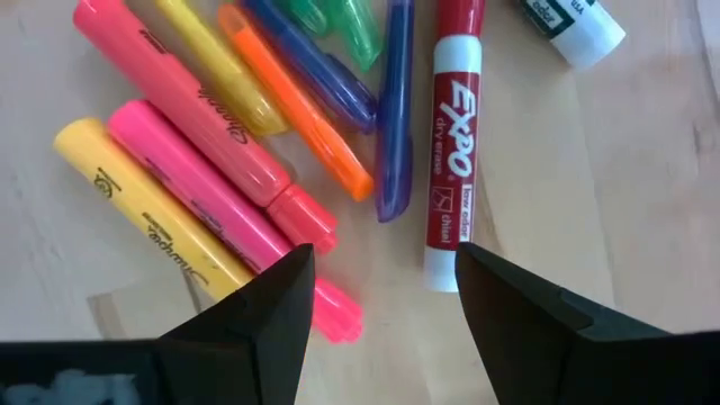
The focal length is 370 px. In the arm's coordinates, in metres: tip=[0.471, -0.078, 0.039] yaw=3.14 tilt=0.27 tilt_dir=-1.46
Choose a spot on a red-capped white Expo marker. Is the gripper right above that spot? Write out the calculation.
Red-capped white Expo marker: pixel (452, 146)
Spot straight below the gripper: (386, 236)
Error right in the picture ≈ 0.023 m
Error up in the picture ≈ 0.035 m
Picture right, in the arm's axes = (cos(yaw), sin(yaw)) = (cos(3.14), sin(3.14)) = (-1.000, 0.002)
Picture up, in the arm's axes = (-sin(yaw), cos(yaw)) = (-0.002, -1.000)
Move = error right * picture right + error up * picture up = 0.023 * (-1.000, 0.002) + 0.035 * (-0.002, -1.000) = (-0.023, -0.035) m
Goal = tip + move = (0.471, -0.078) + (-0.023, -0.035) = (0.448, -0.113) m
Distance to move = sqrt((-0.023)^2 + (-0.035)^2) = 0.042 m
Lined up (within 0.02 m)? 0.042 >= 0.02, so no
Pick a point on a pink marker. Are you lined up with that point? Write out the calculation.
Pink marker: pixel (225, 214)
Spot straight below the gripper: (386, 236)
Error right in the picture ≈ -0.059 m
Error up in the picture ≈ 0.011 m
Picture right, in the arm's axes = (cos(yaw), sin(yaw)) = (cos(3.14), sin(3.14)) = (-1.000, 0.002)
Picture up, in the arm's axes = (-sin(yaw), cos(yaw)) = (-0.002, -1.000)
Move = error right * picture right + error up * picture up = -0.059 * (-1.000, 0.002) + 0.011 * (-0.002, -1.000) = (0.059, -0.011) m
Goal = tip + move = (0.471, -0.078) + (0.059, -0.011) = (0.530, -0.089) m
Distance to move = sqrt(0.059^2 + (-0.011)^2) = 0.060 m
Lined up (within 0.02 m)? 0.060 >= 0.02, so no
